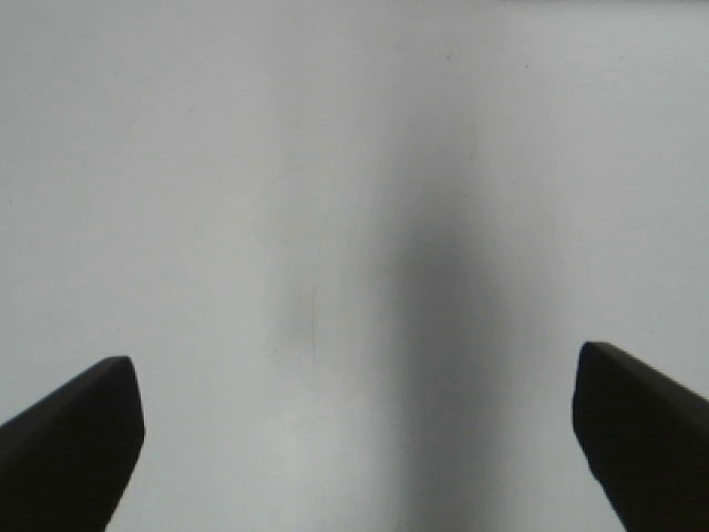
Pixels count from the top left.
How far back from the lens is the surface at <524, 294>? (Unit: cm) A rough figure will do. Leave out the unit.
32
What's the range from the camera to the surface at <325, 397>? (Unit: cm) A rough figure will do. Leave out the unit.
32
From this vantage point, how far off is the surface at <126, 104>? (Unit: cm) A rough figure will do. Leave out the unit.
34
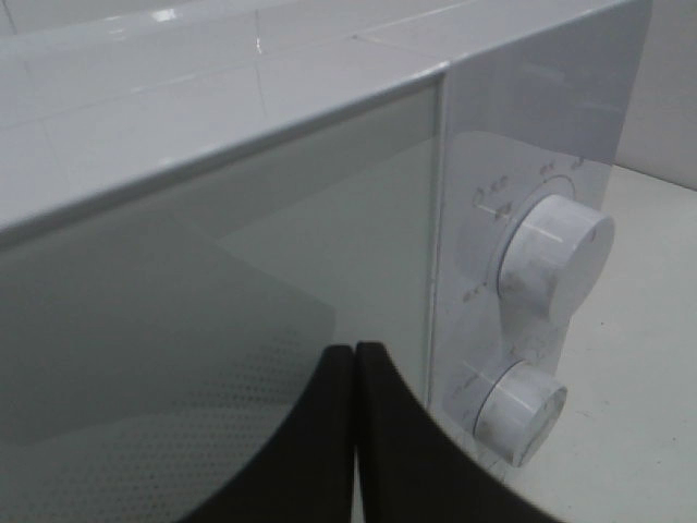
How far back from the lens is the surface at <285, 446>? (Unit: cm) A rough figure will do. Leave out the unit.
8
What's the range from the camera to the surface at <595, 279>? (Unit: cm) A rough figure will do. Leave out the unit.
18
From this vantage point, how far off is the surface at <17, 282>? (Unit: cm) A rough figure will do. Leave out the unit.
7
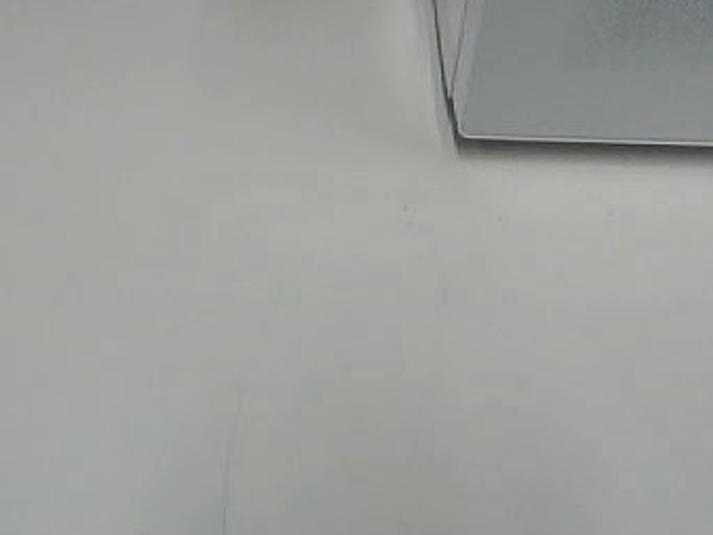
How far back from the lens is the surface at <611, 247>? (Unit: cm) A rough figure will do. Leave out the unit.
50
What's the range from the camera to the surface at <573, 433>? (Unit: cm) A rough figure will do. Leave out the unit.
43
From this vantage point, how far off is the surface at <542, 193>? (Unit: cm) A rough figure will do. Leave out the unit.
52
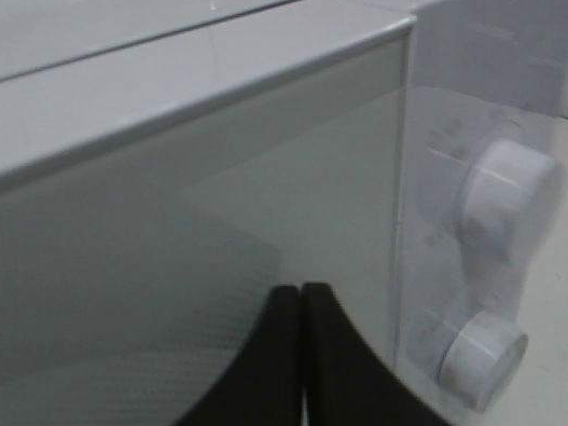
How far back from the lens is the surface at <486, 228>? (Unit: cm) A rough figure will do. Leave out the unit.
17
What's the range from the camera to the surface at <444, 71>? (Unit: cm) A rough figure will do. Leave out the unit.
14
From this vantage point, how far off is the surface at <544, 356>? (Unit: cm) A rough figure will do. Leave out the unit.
36
